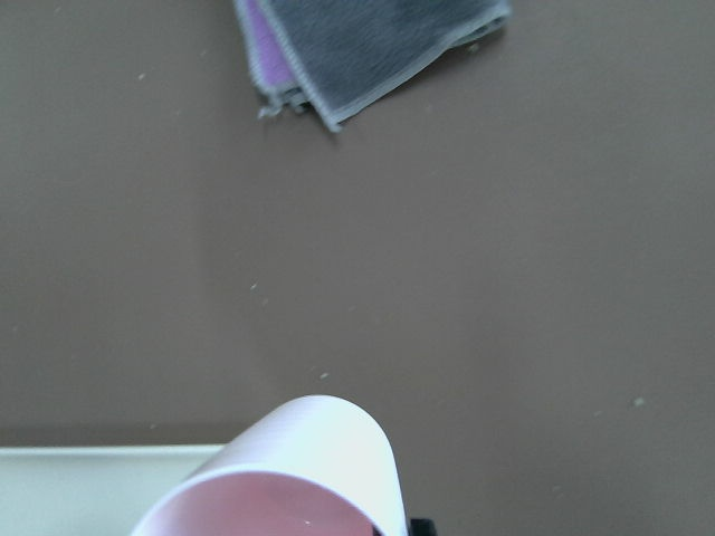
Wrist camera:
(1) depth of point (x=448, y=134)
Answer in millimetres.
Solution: about 258 millimetres
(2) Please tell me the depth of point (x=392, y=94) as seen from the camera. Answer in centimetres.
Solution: about 26.5 centimetres
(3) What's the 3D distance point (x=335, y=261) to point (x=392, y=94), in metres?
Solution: about 0.091 metres
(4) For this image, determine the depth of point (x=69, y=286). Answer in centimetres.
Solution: about 30.8 centimetres
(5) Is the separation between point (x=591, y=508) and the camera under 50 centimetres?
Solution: yes
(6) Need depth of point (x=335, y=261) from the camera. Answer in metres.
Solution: about 0.272 metres
